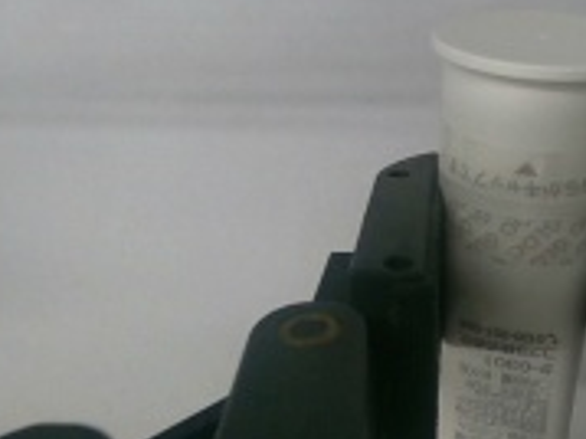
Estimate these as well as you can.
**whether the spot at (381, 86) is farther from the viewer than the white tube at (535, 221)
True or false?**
True

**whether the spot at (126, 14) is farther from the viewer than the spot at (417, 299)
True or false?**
True

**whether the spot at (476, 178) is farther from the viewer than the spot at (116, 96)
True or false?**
False

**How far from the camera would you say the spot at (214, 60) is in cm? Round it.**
Around 18 centimeters

